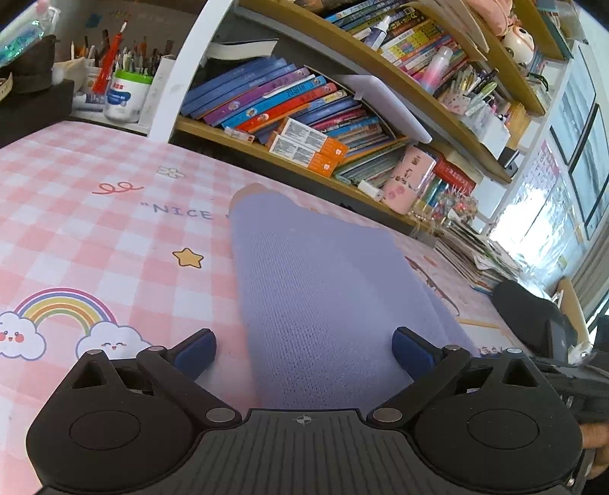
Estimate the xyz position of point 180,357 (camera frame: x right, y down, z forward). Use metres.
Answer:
(-0.048, 0.036, 0.099)

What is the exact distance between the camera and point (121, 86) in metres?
0.372

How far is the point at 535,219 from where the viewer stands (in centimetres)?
135.9

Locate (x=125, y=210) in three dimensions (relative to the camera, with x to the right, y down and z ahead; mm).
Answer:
(-161, -48, 216)

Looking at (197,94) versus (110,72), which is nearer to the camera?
(110,72)

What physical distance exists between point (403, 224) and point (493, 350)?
43.3 centimetres

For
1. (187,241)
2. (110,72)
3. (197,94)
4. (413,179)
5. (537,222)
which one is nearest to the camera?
(187,241)

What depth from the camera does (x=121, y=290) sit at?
0.492 ft

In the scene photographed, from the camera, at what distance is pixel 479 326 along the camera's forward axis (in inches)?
16.22

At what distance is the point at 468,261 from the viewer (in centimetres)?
62.3

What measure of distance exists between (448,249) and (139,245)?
0.718 m

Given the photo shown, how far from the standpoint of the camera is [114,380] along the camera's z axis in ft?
0.218

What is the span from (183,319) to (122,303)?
0.130 ft

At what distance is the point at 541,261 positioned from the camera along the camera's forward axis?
5.595 ft

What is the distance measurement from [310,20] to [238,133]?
0.265 meters

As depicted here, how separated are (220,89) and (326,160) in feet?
0.868

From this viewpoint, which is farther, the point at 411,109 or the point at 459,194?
the point at 459,194

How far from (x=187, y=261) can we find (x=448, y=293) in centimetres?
44.0

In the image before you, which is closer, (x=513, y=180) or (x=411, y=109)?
(x=411, y=109)

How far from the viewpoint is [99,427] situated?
0.046 metres

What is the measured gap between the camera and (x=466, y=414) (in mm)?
55

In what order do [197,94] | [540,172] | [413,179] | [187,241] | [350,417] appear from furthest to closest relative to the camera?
[540,172] → [413,179] → [197,94] → [187,241] → [350,417]

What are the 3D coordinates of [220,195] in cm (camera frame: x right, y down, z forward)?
(-10.6, -8.6, 34.2)
